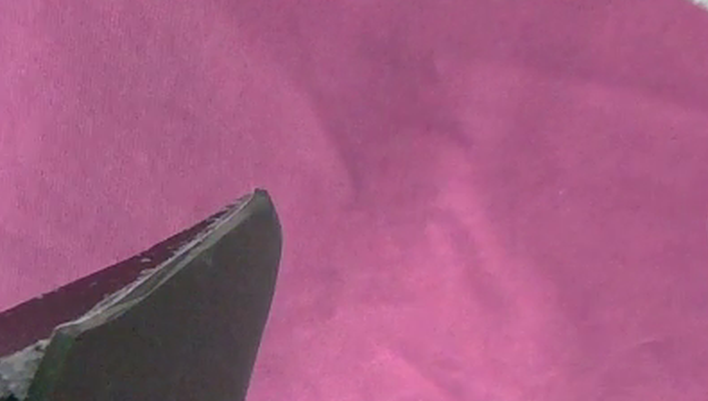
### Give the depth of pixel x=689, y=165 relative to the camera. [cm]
I'd say 26.5 cm.

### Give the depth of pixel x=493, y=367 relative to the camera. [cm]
I'd say 26.6 cm.

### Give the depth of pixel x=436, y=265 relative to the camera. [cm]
I'd say 25.5 cm.

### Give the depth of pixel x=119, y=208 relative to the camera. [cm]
I'd say 23.4 cm.

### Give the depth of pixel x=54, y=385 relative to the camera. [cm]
I'd say 8.4 cm.

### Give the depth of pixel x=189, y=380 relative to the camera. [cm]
I'd say 11.6 cm.

